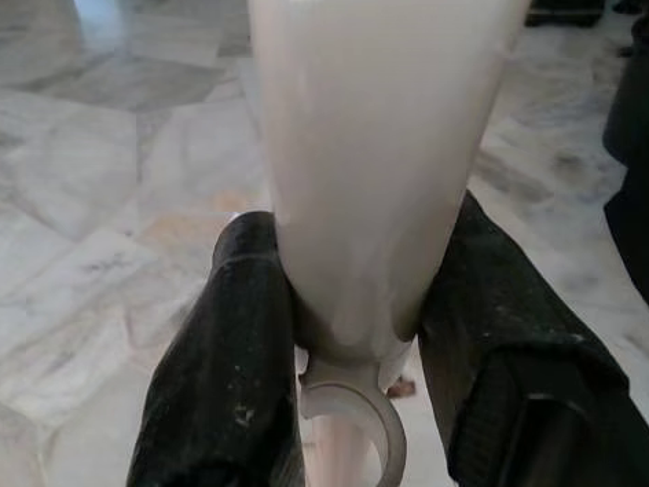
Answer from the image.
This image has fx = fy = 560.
Point (545, 196) appears at a camera distance of 1.242 m.
Point (348, 368) appears at a camera distance of 0.080 m.
Depth comparison of point (79, 235) and point (410, 68): the farther is point (79, 235).
